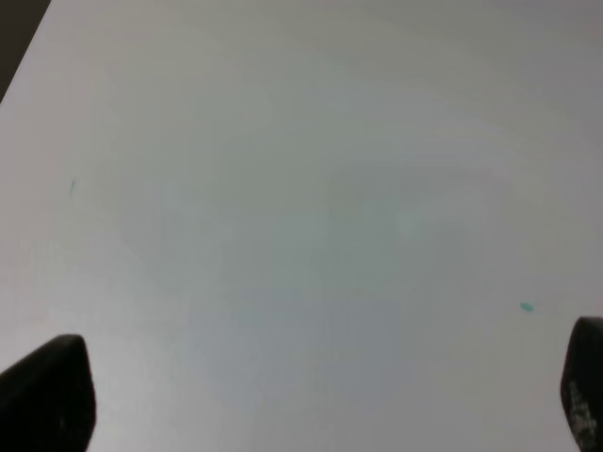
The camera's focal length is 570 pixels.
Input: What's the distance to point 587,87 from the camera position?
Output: Approximately 55.6 centimetres.
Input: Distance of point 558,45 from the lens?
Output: The camera is 58.7 centimetres from point 558,45.
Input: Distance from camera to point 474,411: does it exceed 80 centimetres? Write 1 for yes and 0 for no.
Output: 0
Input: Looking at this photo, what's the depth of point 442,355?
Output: I'd say 39.6 centimetres.
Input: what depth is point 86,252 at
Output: I'd estimate 41.9 centimetres.
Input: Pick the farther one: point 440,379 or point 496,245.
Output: Point 496,245 sits farther back.
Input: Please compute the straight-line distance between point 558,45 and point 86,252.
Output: It comes to 49.3 centimetres.
